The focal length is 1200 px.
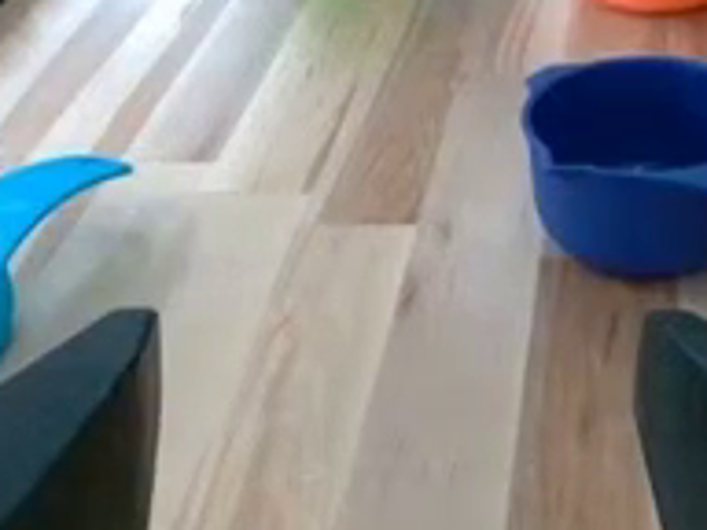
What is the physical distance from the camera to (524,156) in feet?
1.52

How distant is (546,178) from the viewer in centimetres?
38.0

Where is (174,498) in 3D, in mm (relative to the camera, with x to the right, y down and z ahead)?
(-51, 65, 339)

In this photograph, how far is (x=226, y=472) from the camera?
34.4 centimetres

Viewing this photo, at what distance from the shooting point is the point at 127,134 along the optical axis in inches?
20.56

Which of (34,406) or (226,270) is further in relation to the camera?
(226,270)

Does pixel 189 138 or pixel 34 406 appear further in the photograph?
pixel 189 138

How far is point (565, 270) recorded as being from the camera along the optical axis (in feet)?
1.31

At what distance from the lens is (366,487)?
33.2 centimetres

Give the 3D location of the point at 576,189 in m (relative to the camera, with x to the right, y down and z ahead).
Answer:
(0.068, -0.024, 0.372)

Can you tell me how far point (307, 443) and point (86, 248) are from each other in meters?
0.14

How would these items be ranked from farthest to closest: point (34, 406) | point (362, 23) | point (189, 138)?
1. point (362, 23)
2. point (189, 138)
3. point (34, 406)

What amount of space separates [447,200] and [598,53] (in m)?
0.13

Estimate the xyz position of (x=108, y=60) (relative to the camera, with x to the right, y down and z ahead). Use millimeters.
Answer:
(-124, -103, 590)

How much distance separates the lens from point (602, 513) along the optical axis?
314 mm

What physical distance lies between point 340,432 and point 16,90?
0.31 meters

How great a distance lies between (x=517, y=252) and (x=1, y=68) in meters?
0.32

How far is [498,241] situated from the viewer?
16.46 inches

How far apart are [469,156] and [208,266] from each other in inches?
4.47

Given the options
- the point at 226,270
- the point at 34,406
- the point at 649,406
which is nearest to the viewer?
the point at 34,406

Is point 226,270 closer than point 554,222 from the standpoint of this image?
No

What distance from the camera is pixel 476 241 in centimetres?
42.0

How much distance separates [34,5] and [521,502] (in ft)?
1.53
